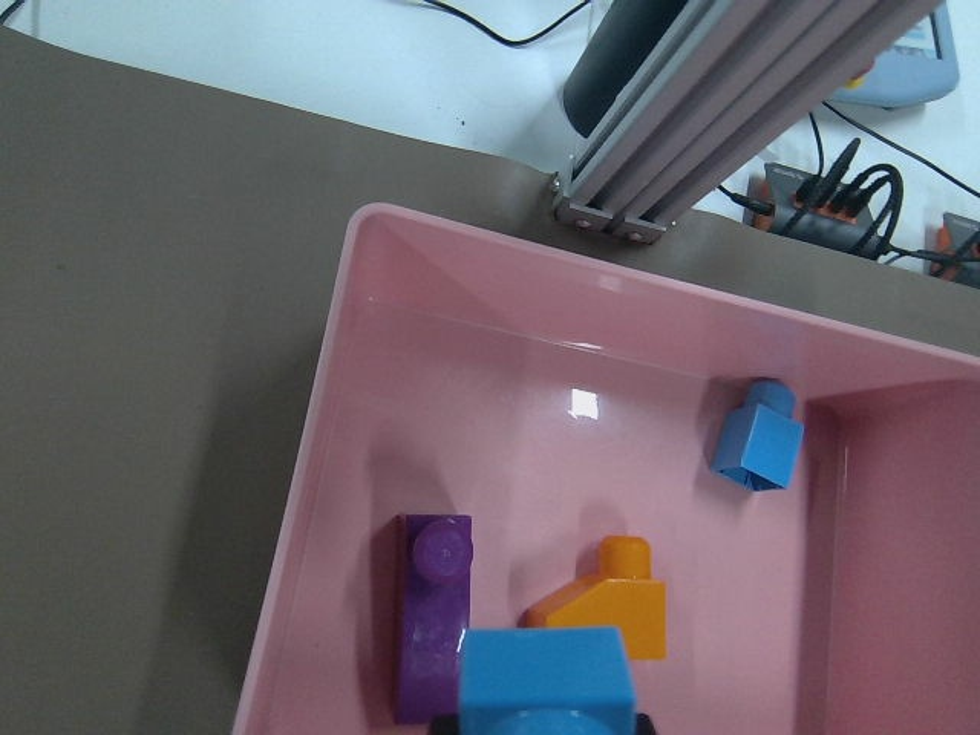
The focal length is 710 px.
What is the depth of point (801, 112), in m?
0.294
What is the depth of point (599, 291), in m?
0.330
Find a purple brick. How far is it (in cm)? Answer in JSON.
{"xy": [434, 542], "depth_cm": 32.1}
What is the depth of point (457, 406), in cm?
38.4
